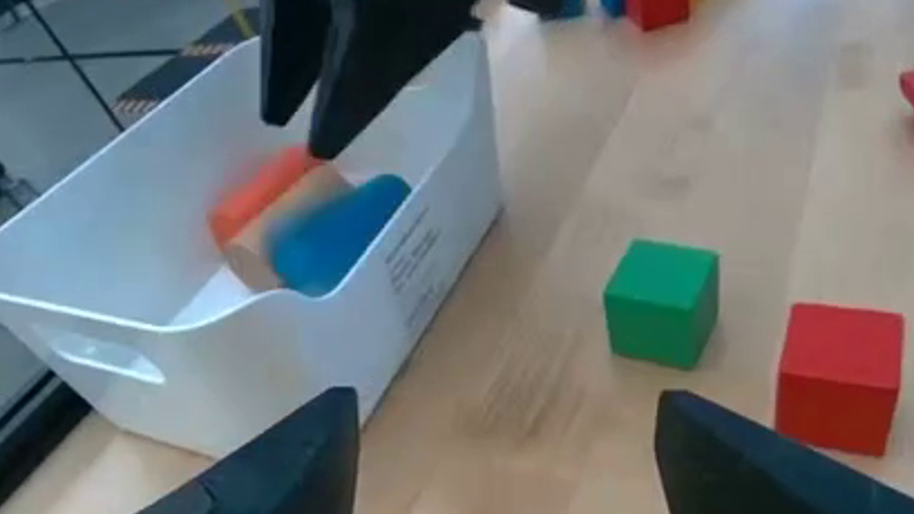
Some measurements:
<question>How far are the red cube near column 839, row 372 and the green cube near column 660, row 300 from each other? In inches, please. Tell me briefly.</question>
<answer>2.2 inches or so.</answer>
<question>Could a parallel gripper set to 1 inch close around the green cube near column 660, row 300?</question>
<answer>No.</answer>
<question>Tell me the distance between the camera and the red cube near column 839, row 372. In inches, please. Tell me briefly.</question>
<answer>Roughly 7.6 inches from the viewpoint.</answer>
